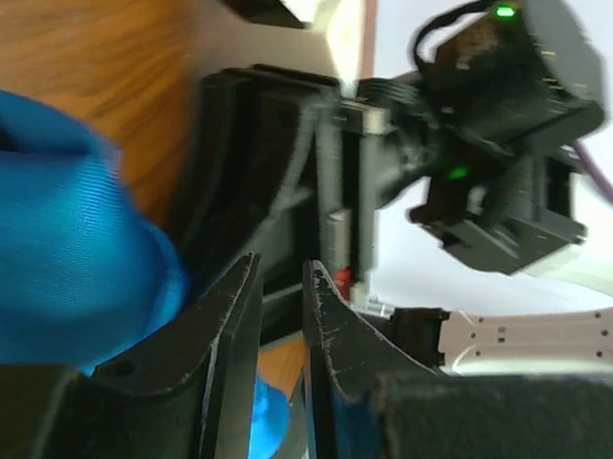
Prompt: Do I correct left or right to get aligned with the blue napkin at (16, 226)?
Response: Left

